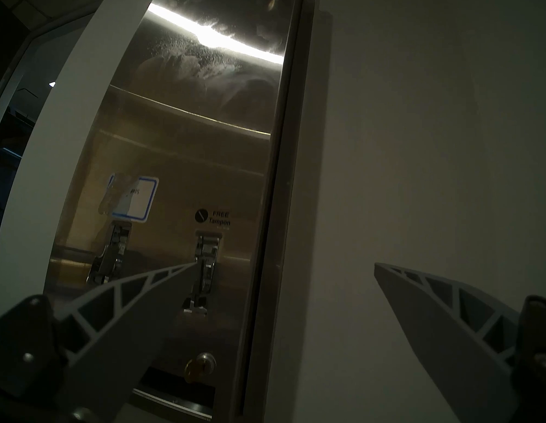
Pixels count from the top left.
In this picture, how far from the camera is pixel (310,244)? Report lengths in centimetres.
Answer: about 31.8 cm
For this photo, is pixel (509,38) or pixel (441,410) closer to the camera?
Answer: pixel (441,410)
Depth reading at pixel (360,392)? Report lengths in centimetres.
Answer: about 25.7 cm
How far back from the lens is pixel (341,378)? Report lengths in centimetres.
Answer: about 26.6 cm
Give me the depth of pixel (263,368). Report lengths in centimetres.
Answer: about 27.9 cm
Range to pixel (279,340)? Report lengths in centimetres.
Answer: about 29.2 cm
